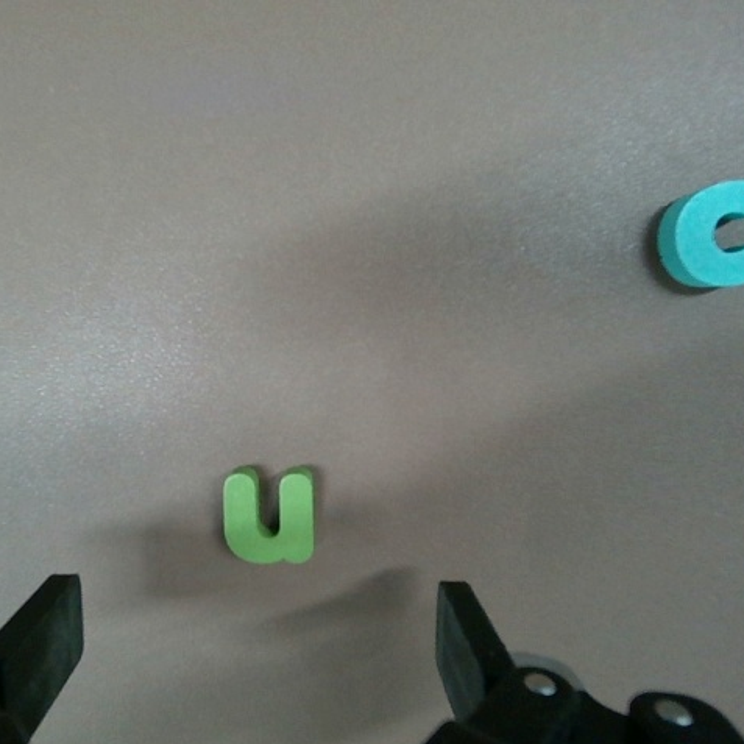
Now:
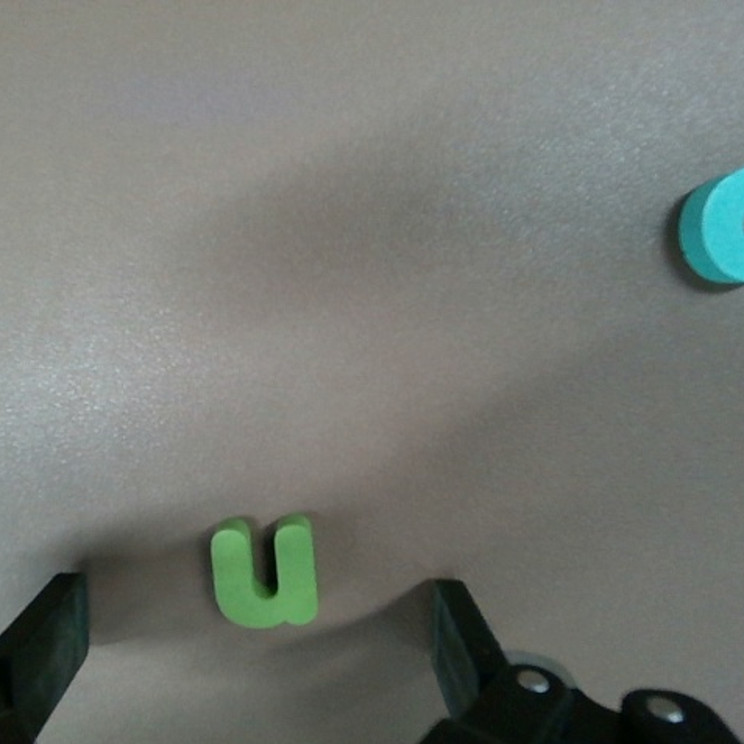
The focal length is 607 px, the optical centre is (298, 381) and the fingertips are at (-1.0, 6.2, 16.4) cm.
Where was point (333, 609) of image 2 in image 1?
[327, 554]
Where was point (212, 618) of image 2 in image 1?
[219, 552]
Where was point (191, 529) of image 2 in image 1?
[204, 475]
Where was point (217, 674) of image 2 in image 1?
[220, 606]
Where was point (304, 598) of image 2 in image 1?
[302, 540]
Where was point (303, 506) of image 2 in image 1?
[308, 461]
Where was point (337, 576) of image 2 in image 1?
[334, 526]
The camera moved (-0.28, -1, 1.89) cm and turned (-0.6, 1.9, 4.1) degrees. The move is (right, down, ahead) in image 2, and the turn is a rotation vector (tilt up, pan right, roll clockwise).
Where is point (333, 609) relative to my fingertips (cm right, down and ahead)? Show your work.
Match in image 1: (327, 554)
Lens distortion: small
Corrected for the turn = (327, 554) rotated by (0.6, -1.9, -4.1) degrees = (319, 545)
Parallax in y = 545 − 609 = -64 px
Pixels from centre = 545 − 381 = 164 px
Depth = (focal length × move down − pixels from centre × move ahead) / parallax = (607 × (-1) − 164 × 1.89) / (-64) = (-607 − 309.96) / (-64) = -916.96 / (-64) = 14.3 cm
Right of the camera = (x − centre x) × depth / focal length = (333 − 298) × 14.3 / 607 = 0.8 cm
Down from the camera = (y − centre y) × depth / focal length = (609 − 381) × 14.3 / 607 = 5.4 cm
Offset = (right, down, depth) − fingertips = (0.8, 5.4, 14.3) − (-1.0, 6.2, 16.4) = (1.8, -0.8, -2.1) cm
If I closed now, would that point be between the fingertips? yes
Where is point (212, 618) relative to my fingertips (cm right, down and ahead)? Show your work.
Match in image 1: (219, 552)
Lens distortion: small
Corrected for the turn = (219, 552) rotated by (0.6, -1.9, -4.1) degrees = (211, 552)
Parallax in y = 552 − 618 = -66 px
Pixels from centre = 552 − 381 = 171 px
Depth = (focal length × move down − pixels from centre × move ahead) / parallax = (607 × (-1) − 171 × 1.89) / (-66) = (-607 − 323.19) / (-66) = -930.19 / (-66) = 14.1 cm
Right of the camera = (x − centre x) × depth / focal length = (212 − 298) × 14.1 / 607 = -2.0 cm
Down from the camera = (y − centre y) × depth / focal length = (618 − 381) × 14.1 / 607 = 5.5 cm
Offset = (right, down, depth) − fingertips = (-2.0, 5.5, 14.1) − (-1.0, 6.2, 16.4) = (-1.0, -0.7, -2.3) cm
If I closed now, would that point be between the fingertips? yes
